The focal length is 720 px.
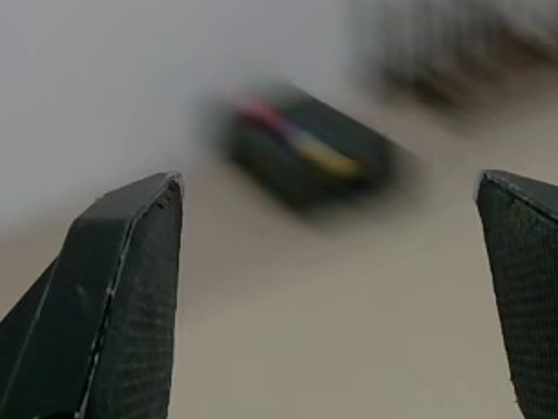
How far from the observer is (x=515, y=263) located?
0.301 ft

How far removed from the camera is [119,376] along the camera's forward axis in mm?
69

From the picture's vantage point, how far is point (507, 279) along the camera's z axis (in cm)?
9.6

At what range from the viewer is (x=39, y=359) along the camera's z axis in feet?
0.213

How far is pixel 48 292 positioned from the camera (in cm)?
7.1

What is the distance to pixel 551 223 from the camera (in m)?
0.080

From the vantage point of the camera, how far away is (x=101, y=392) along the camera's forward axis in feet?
0.210

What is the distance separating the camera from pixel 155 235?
0.087 m

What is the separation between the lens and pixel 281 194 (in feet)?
1.700
